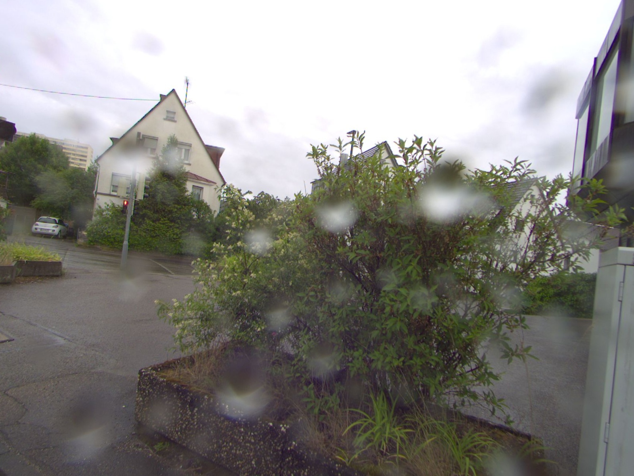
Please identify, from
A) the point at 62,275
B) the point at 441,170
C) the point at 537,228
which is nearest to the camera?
the point at 441,170

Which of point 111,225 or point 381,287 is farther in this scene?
point 111,225

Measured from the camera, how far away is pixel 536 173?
8.63ft

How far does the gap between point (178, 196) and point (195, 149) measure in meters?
4.46

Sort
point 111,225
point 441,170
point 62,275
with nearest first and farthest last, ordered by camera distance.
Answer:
1. point 441,170
2. point 62,275
3. point 111,225

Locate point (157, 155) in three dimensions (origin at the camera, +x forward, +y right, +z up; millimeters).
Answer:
(24754, -10303, 5127)

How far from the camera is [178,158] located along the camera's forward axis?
27.4m

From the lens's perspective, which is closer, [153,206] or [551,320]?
[551,320]

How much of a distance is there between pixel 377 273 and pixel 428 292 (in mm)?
376

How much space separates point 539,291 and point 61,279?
904cm

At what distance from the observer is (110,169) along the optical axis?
83.9 feet

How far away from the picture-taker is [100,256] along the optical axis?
18.3 meters

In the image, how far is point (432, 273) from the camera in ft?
7.11

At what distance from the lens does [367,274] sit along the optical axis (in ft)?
7.27

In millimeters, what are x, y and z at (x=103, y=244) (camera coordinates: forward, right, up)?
(22667, -12785, -357)

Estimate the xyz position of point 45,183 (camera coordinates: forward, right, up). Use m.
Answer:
(29.17, -21.01, 4.09)

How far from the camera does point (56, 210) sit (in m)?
29.0

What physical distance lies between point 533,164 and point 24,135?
45546 millimetres

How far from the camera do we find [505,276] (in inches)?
96.9

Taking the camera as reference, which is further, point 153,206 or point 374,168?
point 153,206

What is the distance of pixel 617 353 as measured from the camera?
23.3 ft

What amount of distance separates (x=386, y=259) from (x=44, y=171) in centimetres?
4226

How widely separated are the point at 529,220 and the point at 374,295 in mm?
964
